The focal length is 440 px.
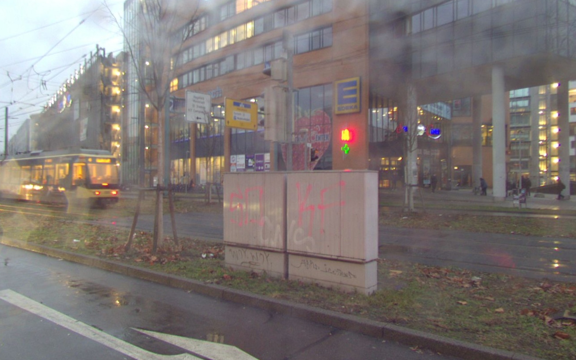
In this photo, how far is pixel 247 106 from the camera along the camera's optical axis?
112 feet

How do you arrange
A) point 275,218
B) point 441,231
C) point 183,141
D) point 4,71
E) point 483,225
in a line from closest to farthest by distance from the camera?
1. point 275,218
2. point 441,231
3. point 483,225
4. point 4,71
5. point 183,141

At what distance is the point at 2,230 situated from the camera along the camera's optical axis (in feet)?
36.7

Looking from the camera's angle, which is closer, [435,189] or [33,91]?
[33,91]

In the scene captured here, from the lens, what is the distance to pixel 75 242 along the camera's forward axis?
31.2 feet

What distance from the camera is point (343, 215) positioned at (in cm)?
555

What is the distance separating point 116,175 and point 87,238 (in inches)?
615

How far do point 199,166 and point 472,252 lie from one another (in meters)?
47.9

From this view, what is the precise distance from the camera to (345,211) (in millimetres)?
5528

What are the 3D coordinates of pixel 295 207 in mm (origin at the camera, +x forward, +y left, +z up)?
(5965, -80, -358)

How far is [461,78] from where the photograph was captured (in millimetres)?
38912

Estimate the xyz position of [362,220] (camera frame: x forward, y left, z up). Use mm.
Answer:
(5432, -865, -468)

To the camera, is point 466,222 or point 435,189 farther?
point 435,189

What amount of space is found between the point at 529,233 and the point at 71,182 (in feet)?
69.3

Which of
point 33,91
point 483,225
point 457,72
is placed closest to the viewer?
point 483,225

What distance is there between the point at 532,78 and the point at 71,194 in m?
37.2

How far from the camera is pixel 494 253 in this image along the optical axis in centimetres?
1022

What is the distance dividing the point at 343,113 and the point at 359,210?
35.8 m

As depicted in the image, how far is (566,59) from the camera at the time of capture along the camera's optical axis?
110ft

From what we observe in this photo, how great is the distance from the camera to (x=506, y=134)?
1355 inches

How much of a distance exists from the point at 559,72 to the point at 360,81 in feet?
49.6

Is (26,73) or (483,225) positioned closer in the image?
(483,225)

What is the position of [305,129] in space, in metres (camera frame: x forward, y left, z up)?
(9.13, -0.34, 1.00)
